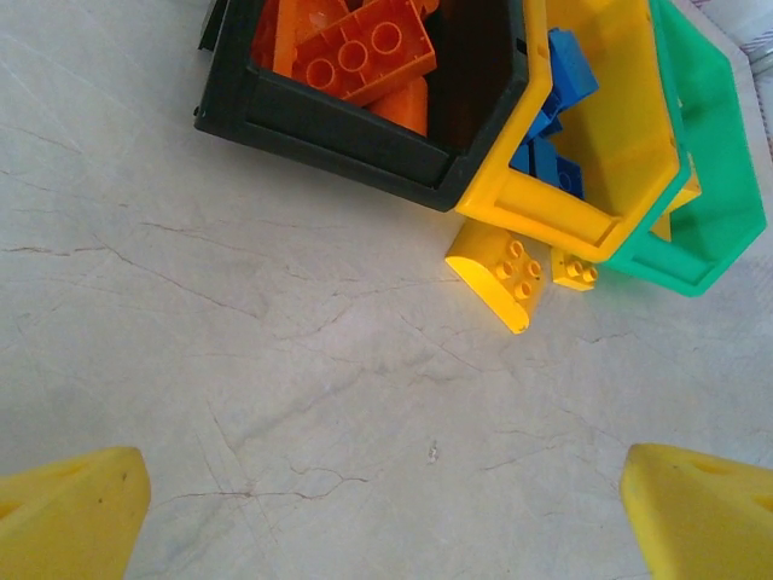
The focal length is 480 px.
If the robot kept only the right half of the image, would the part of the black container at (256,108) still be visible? no
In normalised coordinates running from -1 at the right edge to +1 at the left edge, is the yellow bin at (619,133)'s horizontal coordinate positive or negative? negative
